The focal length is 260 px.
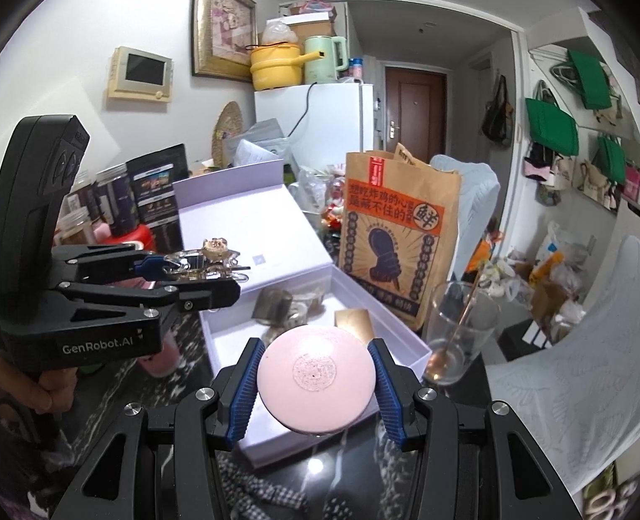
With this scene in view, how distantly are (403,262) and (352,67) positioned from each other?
1112mm

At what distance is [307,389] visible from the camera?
0.302 ft

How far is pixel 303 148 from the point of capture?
1.036m

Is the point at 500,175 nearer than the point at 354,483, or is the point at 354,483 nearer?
the point at 354,483

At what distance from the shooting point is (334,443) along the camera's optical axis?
219 mm

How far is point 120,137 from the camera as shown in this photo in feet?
1.469

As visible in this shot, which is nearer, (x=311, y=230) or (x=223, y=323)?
(x=223, y=323)

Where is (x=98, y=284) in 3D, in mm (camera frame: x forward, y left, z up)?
(125, 148, -13)

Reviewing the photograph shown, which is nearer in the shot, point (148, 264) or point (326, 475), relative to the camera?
point (148, 264)

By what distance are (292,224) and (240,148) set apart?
1.163 feet

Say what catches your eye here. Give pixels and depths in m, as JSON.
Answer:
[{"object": "gold card", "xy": [355, 322], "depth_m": 0.302}, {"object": "pink round case", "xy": [316, 379], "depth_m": 0.095}, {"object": "grey pouch", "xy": [274, 304], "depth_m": 0.316}, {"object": "hair clip", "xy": [205, 264], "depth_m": 0.155}, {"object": "stick", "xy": [467, 306], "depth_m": 0.275}, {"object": "box", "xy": [410, 339], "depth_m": 0.281}]

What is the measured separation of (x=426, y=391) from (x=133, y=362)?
41.3cm

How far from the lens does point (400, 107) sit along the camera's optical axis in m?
3.165

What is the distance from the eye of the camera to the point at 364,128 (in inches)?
37.60

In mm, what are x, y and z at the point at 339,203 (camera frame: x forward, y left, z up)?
(698, -52, 157)

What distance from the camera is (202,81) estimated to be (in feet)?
2.303

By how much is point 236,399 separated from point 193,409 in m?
0.015

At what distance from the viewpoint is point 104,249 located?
0.453ft
